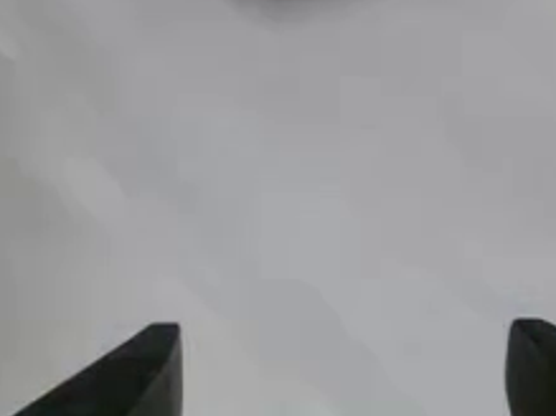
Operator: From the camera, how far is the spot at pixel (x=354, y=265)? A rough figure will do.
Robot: approx. 0.22 metres
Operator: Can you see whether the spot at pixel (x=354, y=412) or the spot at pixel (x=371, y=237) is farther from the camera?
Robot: the spot at pixel (x=371, y=237)
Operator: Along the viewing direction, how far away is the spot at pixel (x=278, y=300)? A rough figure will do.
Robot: approx. 0.21 metres
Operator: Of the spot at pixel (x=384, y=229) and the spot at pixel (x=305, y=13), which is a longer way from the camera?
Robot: the spot at pixel (x=305, y=13)
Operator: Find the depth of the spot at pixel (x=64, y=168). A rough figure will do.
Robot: approx. 0.25 metres
